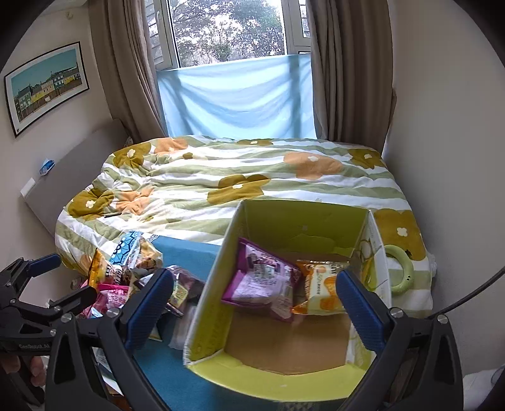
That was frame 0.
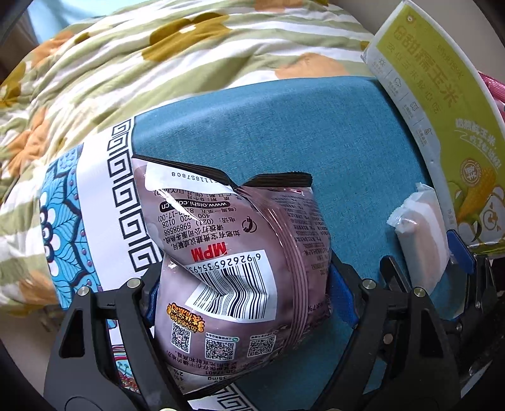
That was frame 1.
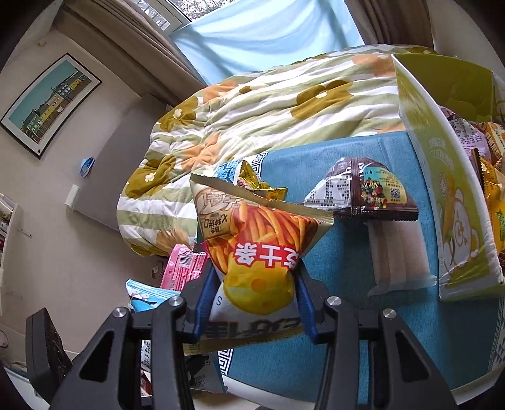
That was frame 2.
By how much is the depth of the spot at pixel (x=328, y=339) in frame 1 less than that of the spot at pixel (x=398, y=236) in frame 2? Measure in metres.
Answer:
0.049 metres
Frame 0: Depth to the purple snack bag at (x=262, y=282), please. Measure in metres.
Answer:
roughly 0.296 metres
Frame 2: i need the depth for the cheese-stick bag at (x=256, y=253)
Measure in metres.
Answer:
roughly 0.087 metres
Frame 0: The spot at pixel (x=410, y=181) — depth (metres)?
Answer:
roughly 0.792 metres
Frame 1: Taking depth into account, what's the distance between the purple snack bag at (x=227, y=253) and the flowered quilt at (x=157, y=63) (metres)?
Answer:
roughly 0.492 metres
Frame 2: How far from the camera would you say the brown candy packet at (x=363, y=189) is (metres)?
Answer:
roughly 0.134 metres
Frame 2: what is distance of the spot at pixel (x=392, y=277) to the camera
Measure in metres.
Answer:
roughly 0.151 metres
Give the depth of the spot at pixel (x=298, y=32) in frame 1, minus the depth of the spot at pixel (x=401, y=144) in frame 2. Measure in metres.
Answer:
0.217 metres
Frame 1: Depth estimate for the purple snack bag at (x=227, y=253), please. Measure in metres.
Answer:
roughly 0.066 metres
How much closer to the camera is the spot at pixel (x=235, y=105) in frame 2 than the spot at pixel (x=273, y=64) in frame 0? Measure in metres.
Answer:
0.192 metres
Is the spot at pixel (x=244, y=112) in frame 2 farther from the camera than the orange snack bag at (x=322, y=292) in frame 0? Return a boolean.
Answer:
true
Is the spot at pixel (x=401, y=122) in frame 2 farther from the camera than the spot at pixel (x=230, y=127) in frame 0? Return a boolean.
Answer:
false
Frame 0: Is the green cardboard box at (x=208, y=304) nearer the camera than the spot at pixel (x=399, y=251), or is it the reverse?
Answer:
the green cardboard box at (x=208, y=304)
